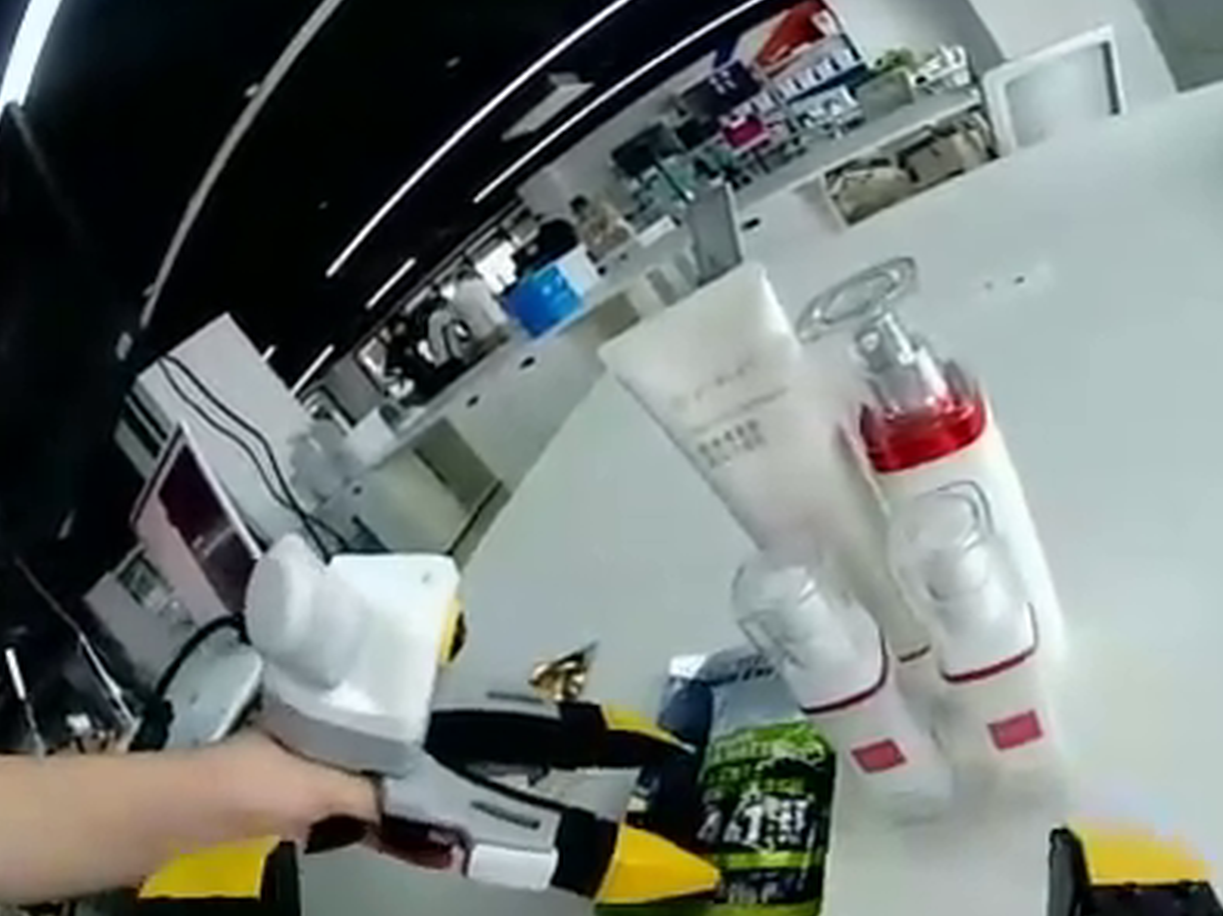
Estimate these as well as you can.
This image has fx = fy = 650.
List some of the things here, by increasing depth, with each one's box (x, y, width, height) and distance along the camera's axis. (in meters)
- white squeeze tube: [891, 484, 174, 295], 0.151 m
- white squeeze tube: [733, 553, 217, 248], 0.171 m
- white squeeze tube: [599, 264, 329, 394], 0.191 m
- computer monitor: [133, 429, 128, 195], 0.625 m
- blue box: [503, 264, 81, 71], 2.713 m

